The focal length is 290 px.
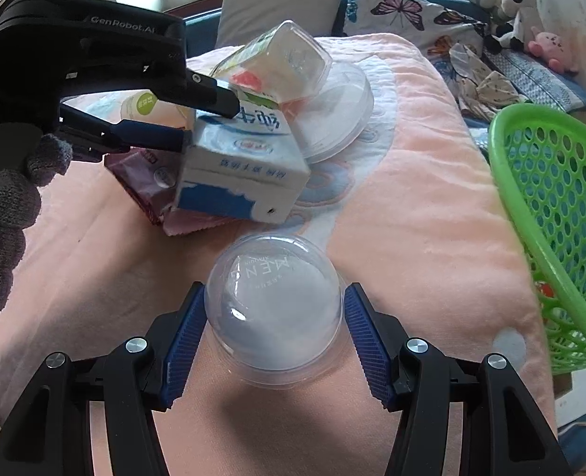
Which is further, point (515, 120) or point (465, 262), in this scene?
point (515, 120)

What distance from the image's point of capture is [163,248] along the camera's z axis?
18.3cm

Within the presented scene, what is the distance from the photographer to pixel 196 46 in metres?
1.102

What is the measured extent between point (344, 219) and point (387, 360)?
0.374ft

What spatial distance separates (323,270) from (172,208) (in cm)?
9.5

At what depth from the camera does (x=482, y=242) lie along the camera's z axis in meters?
0.146

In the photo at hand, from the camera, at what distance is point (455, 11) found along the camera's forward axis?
0.782 metres

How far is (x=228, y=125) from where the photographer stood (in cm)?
14.8

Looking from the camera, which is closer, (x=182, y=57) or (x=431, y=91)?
(x=182, y=57)

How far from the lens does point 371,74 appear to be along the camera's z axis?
0.321 m

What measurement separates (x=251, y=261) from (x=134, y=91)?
1.715 ft

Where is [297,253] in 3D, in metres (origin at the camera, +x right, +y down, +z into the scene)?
(0.002, 0.008, 0.143)

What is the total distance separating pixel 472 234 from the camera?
15.0cm

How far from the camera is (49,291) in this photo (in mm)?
171

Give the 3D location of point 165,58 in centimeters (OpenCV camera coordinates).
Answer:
(-5.3, -7.4, 9.5)

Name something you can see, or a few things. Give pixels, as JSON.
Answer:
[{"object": "green basket", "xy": [566, 217]}, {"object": "clear dome lid", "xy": [274, 311]}]

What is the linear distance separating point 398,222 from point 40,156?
0.195m

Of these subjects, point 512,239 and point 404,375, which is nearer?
point 404,375
